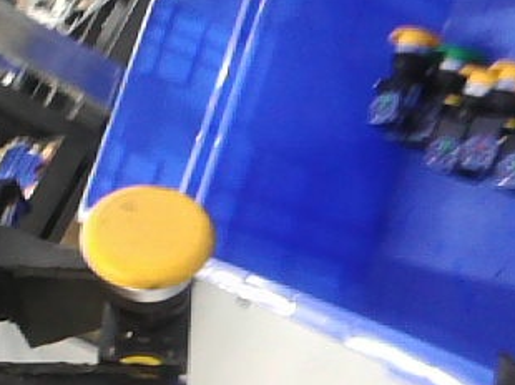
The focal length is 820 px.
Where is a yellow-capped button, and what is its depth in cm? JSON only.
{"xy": [145, 236], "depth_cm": 23.5}
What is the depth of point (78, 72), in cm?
110.4
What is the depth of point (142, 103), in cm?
109.9
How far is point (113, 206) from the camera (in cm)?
24.2
